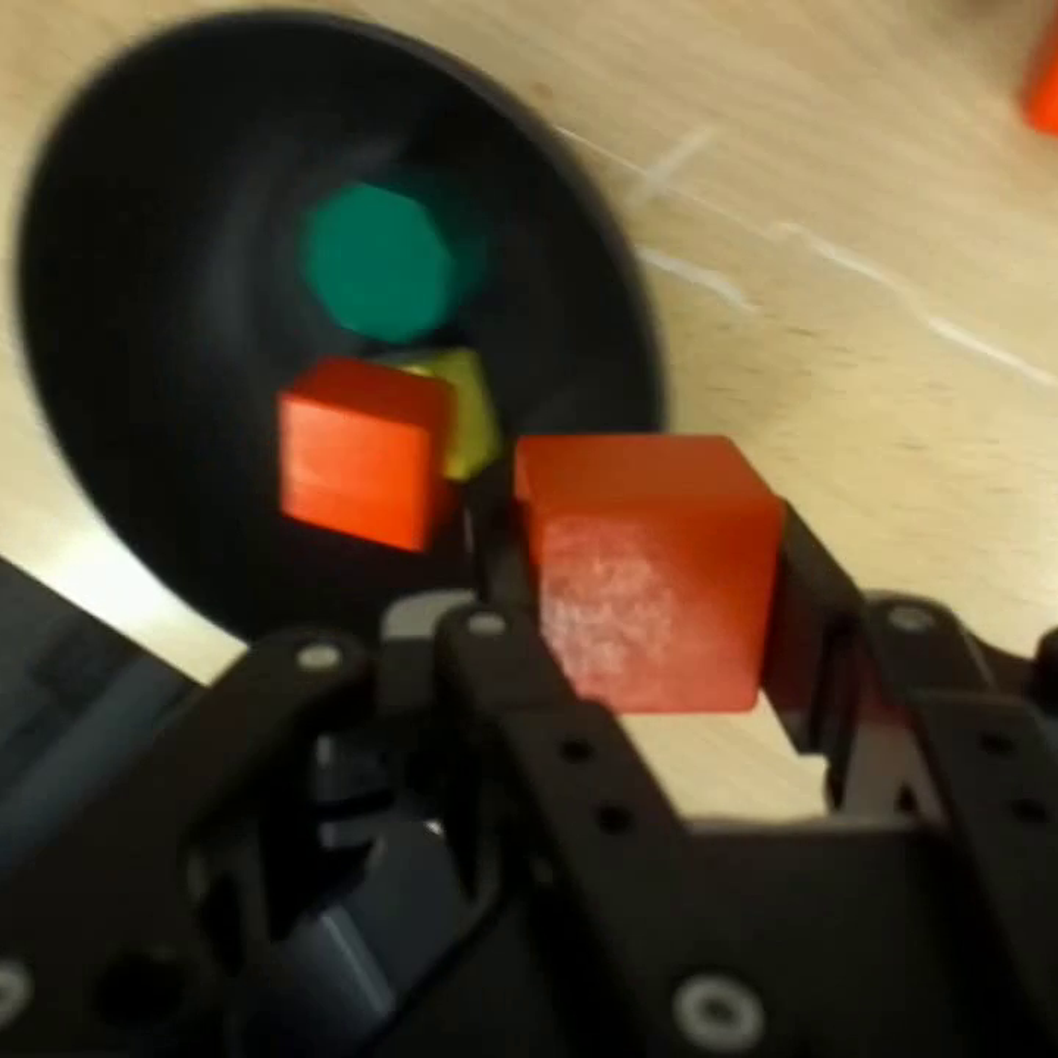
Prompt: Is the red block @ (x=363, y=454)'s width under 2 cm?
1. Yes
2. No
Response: 2

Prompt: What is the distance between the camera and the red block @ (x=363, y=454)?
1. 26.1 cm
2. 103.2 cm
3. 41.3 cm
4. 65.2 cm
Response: 1

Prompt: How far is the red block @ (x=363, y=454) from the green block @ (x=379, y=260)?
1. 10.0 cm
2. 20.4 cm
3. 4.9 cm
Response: 3

